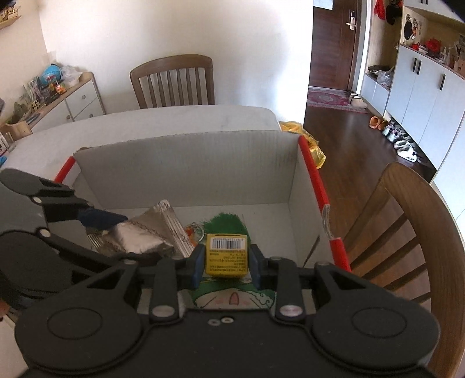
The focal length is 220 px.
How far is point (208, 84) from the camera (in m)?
0.989
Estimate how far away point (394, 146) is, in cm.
154.0
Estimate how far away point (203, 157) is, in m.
0.245
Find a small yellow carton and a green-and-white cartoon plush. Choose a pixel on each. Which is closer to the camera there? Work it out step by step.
Small yellow carton: pixel (227, 254), depth ≈ 13.4 cm
Green-and-white cartoon plush: pixel (235, 299), depth ≈ 16.7 cm
Comparison: 13.4 < 16.7
Closer: small yellow carton
